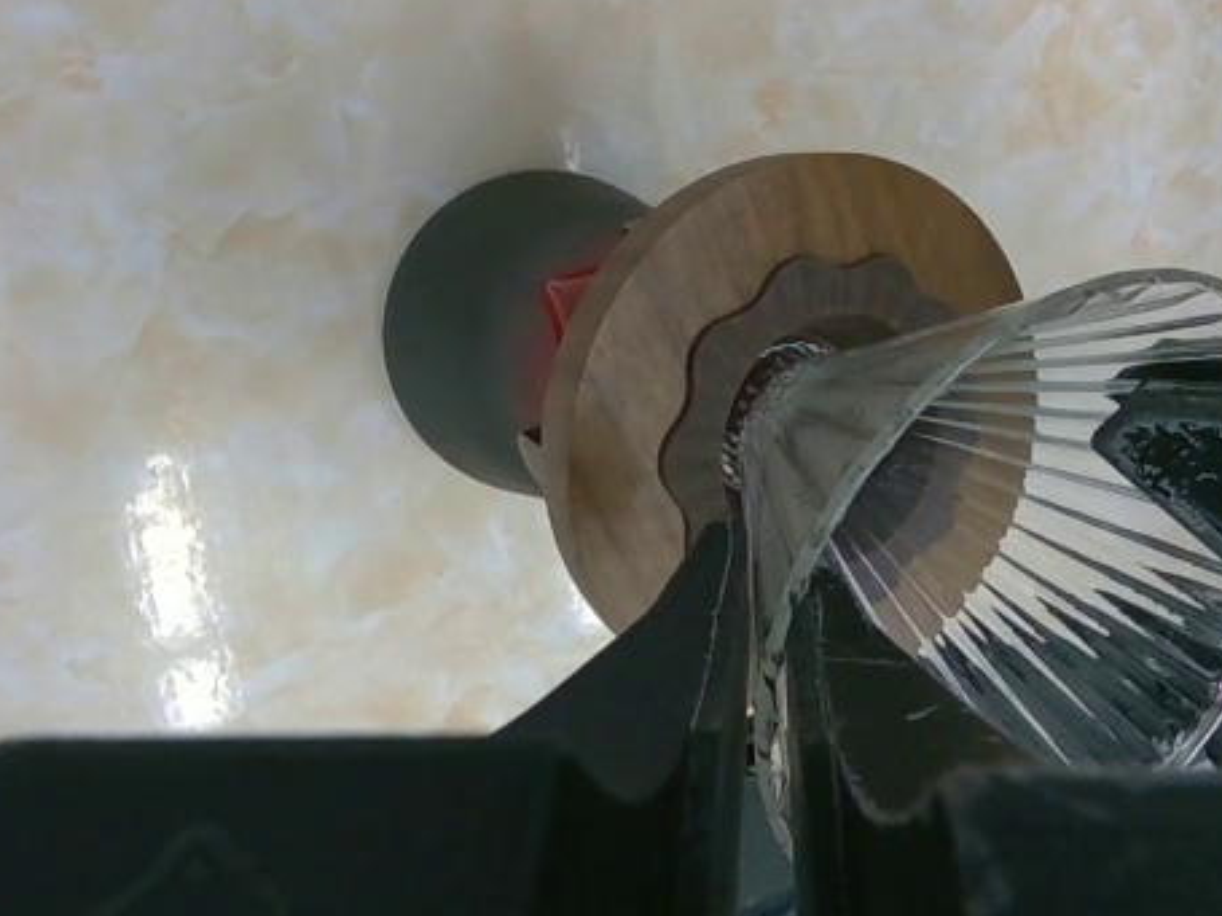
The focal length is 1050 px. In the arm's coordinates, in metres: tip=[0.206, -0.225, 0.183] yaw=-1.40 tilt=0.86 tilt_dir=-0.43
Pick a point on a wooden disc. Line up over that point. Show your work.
Wooden disc: at (710, 245)
Where the gripper would land: (464, 406)
Offset right in the picture ≈ 0.005 m
Offset up in the picture ≈ 0.043 m
Picture right, in the arm's axes = (cos(yaw), sin(yaw)) = (cos(-1.40), sin(-1.40)) = (0.170, -0.985)
Picture up, in the arm's axes = (-sin(yaw), cos(yaw)) = (0.985, 0.170)
Move = offset right × picture right + offset up × picture up = 0.005 × (0.170, -0.985) + 0.043 × (0.985, 0.170) = (0.043, 0.002) m
Goal = tip + move = (0.206, -0.225) + (0.043, 0.002) = (0.249, -0.223) m
Distance to move = √(0.043² + 0.002²) = 0.043 m
Lined up before the move (within 0.02 m)? 0.043 ≥ 0.02, so no
